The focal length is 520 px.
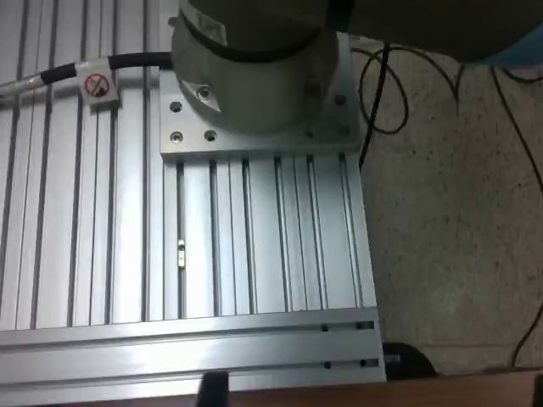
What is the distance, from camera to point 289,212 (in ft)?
1.53

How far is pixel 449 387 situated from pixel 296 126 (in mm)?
274

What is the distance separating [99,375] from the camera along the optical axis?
0.42 metres

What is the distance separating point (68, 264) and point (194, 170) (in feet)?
0.44

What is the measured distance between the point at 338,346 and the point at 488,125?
1106mm

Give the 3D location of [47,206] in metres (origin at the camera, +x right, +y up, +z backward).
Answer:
(-0.197, -0.001, -0.464)

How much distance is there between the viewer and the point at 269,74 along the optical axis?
394mm

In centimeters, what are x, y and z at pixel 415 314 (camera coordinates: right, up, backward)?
(33.7, -25.5, -121.7)

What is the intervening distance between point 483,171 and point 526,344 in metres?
0.42

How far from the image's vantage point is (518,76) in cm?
140.6

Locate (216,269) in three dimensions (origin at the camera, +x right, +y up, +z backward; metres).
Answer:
(-0.047, -0.056, -0.453)

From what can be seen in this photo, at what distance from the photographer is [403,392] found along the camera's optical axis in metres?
0.47

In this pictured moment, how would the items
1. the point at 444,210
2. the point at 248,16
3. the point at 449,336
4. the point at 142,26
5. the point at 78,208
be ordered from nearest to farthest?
the point at 248,16
the point at 78,208
the point at 142,26
the point at 449,336
the point at 444,210

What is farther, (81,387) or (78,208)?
(78,208)

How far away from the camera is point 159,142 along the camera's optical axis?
482 mm

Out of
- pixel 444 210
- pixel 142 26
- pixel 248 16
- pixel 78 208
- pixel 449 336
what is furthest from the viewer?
pixel 444 210

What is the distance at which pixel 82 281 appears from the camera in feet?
1.46

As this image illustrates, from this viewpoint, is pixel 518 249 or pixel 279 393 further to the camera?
pixel 518 249

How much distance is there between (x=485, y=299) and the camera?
1229 mm

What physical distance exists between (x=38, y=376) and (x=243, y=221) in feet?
0.68

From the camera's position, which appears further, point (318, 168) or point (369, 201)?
point (369, 201)

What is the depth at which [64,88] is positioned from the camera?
19.59 inches

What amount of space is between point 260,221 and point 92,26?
26.4cm
